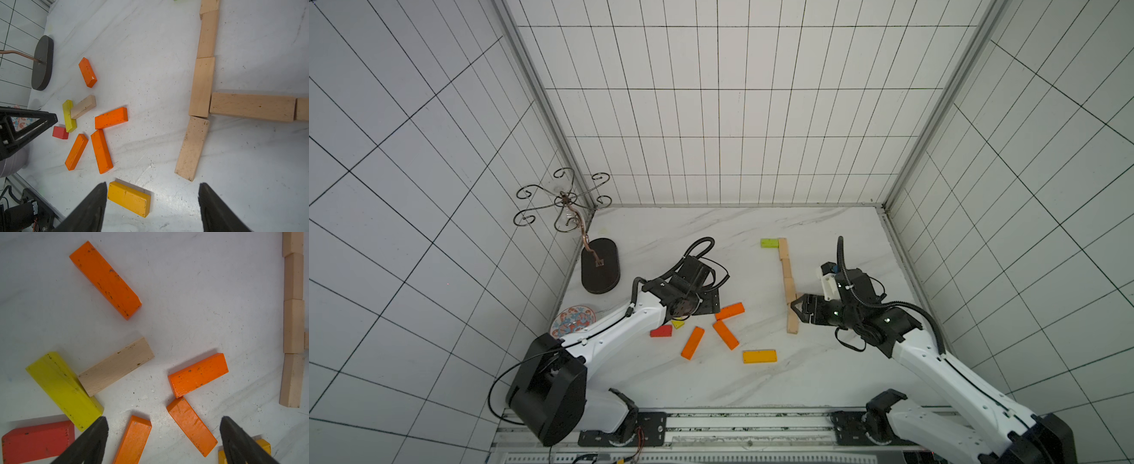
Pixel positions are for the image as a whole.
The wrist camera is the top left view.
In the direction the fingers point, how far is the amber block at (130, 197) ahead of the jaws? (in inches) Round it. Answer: The remaining forward travel before the fingers are even with the amber block at (130, 197) is 3 inches.
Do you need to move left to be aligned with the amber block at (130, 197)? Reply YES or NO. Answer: YES
